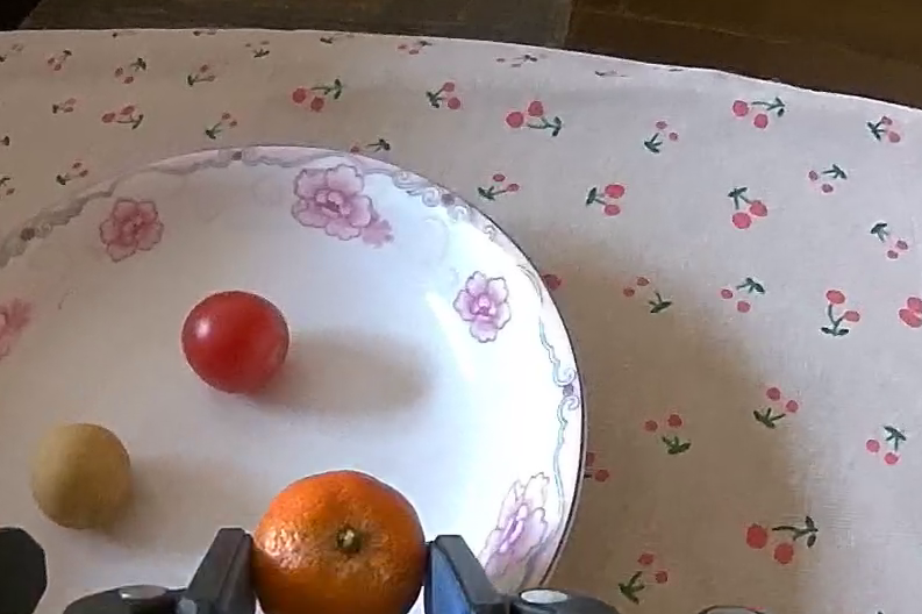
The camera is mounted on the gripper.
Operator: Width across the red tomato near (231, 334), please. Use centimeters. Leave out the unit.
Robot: 2.7
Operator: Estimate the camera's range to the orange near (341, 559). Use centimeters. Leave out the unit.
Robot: 13.4
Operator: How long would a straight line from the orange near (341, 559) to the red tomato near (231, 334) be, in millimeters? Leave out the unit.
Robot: 101
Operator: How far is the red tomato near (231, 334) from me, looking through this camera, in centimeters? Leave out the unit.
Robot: 22.4
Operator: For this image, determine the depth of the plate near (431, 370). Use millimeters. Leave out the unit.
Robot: 229
